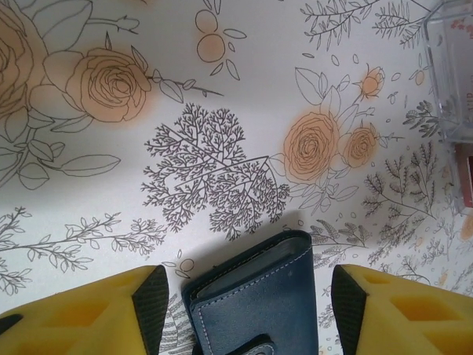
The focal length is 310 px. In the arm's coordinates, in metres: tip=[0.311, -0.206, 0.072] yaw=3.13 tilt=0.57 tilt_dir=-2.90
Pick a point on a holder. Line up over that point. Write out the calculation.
Holder: at (260, 300)
Where the gripper would land: (182, 208)
Error right in the image ≈ 0.031 m
Error up in the image ≈ -0.053 m
Image right, in the arm's axes = (cos(yaw), sin(yaw)) = (cos(3.13), sin(3.13)) = (-1.000, 0.012)
Image up, in the arm's axes = (-sin(yaw), cos(yaw)) = (-0.012, -1.000)
Move = error right × image right + error up × image up = 0.031 × (-1.000, 0.012) + (-0.053) × (-0.012, -1.000) = (-0.030, 0.053) m
Goal = tip + move = (0.311, -0.206) + (-0.030, 0.053) = (0.281, -0.153) m
Length of the move = √((-0.030)² + 0.053²) = 0.061 m
Lined up before the move (within 0.02 m)? 0.061 ≥ 0.02, so no
